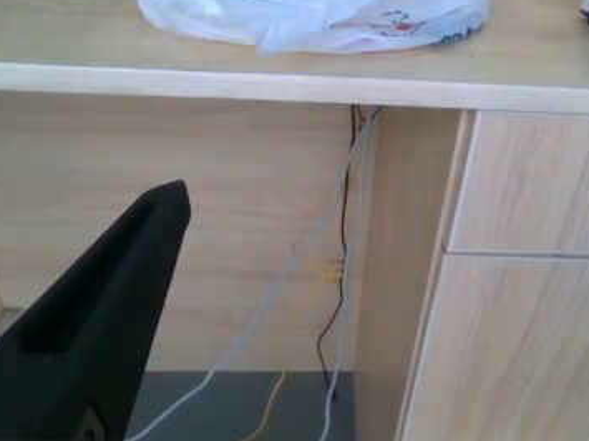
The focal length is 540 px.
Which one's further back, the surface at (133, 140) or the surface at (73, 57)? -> The surface at (133, 140)
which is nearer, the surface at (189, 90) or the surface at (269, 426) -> The surface at (189, 90)
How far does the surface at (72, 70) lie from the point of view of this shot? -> 38.3 cm
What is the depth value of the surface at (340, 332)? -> 117.9 cm
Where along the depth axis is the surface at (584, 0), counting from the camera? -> 45.8 cm
